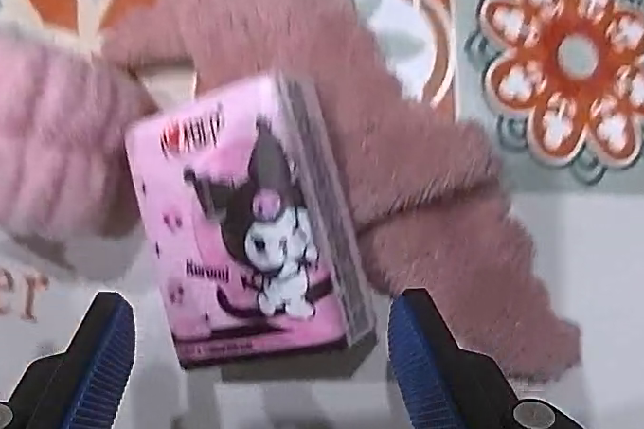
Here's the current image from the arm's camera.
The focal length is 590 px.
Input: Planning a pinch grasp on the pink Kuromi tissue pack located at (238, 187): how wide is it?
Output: About 5.2 cm
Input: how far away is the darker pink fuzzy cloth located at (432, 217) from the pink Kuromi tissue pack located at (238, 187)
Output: About 5.9 cm
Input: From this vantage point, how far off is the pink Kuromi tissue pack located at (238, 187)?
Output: About 14.2 cm
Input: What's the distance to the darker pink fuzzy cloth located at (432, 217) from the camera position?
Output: About 16.2 cm
